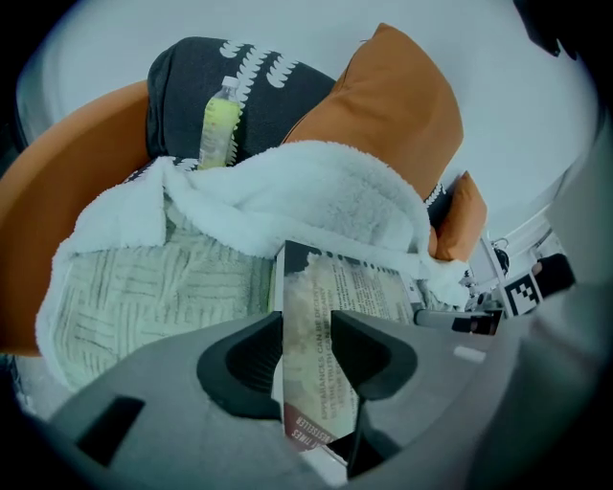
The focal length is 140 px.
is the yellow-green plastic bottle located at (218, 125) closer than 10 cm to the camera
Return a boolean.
False
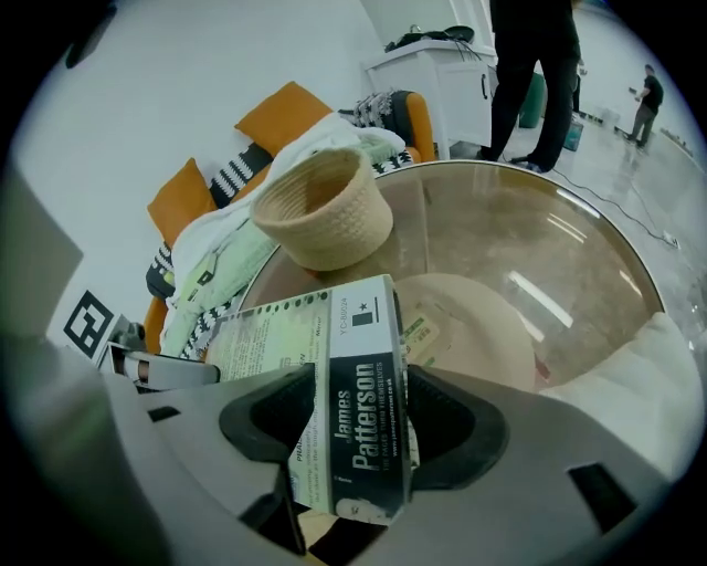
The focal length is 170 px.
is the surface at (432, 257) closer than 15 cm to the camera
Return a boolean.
False
